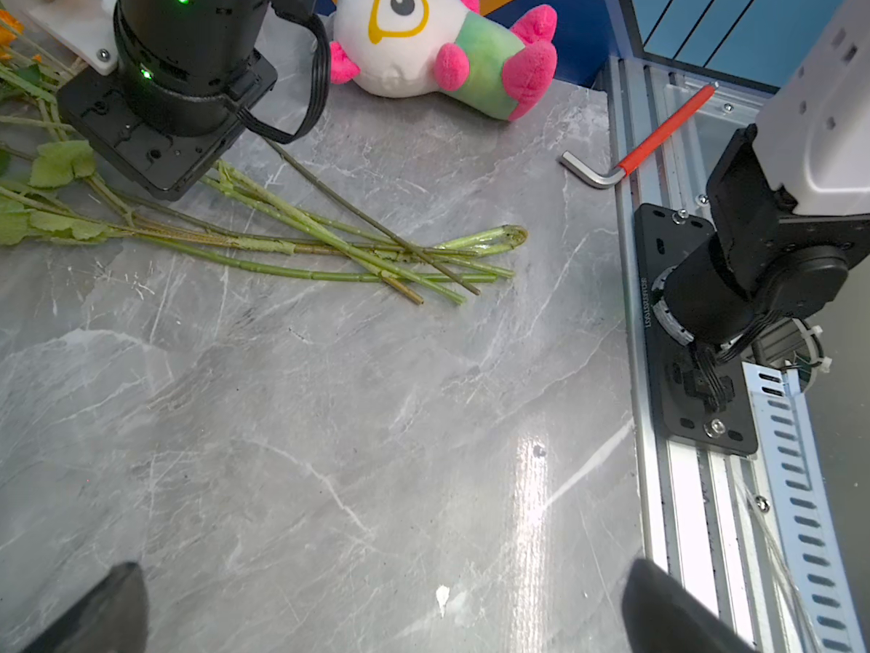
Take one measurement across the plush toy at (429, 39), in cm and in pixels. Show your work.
Real size ≈ 18.5 cm
Edge pixels: (333, 20), (555, 64)
Size in the image = √((555 − 333)² + (64 − 20)²) = 226 px
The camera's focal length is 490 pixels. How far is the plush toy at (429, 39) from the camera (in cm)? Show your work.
Distance = focal length × real size / size in the image = 490 × 18.5 / 226 = 40.1 cm
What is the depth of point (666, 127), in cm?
48.4
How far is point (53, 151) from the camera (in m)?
0.338
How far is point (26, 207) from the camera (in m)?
0.308
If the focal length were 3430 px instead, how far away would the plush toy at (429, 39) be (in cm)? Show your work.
Distance = focal length × real size / size in the image = 3430 × 18.5 / 226 = 280.8 cm
